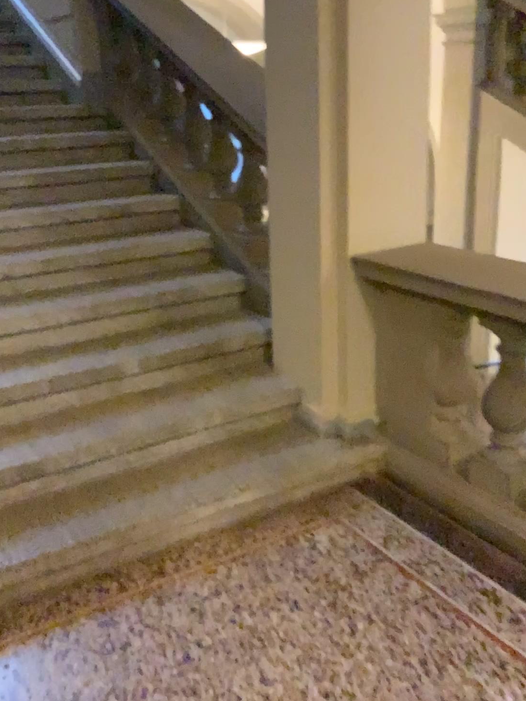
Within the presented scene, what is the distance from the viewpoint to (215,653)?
83.5 inches

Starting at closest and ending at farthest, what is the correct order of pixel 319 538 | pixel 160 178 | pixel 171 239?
1. pixel 319 538
2. pixel 171 239
3. pixel 160 178

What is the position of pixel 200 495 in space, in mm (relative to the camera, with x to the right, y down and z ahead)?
(-213, 495, 2656)

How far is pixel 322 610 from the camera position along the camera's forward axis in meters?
2.28

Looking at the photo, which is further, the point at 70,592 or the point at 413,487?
the point at 413,487

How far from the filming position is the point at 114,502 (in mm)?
2624

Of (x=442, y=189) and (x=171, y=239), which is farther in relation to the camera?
(x=171, y=239)

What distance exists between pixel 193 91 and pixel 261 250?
104 cm

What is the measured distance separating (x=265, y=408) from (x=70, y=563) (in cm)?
98

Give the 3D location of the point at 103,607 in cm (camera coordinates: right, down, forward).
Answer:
(-48, 77, 233)

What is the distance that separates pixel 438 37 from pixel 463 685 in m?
2.12

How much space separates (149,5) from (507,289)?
286 centimetres

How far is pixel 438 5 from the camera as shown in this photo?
8.85ft

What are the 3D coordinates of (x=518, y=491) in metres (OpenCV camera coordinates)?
(0.81, 0.45, 2.46)

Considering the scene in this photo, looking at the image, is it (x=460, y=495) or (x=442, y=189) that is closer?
(x=460, y=495)

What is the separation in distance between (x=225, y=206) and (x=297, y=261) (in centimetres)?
100

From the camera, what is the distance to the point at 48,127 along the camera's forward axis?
459 centimetres

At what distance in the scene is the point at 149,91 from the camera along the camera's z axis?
14.9 feet

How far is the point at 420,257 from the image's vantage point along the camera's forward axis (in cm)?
268

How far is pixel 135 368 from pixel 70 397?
0.30 meters

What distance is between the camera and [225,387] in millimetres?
3153

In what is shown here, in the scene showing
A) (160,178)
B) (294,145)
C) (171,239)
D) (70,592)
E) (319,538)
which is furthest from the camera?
(160,178)

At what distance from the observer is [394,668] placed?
6.67 ft
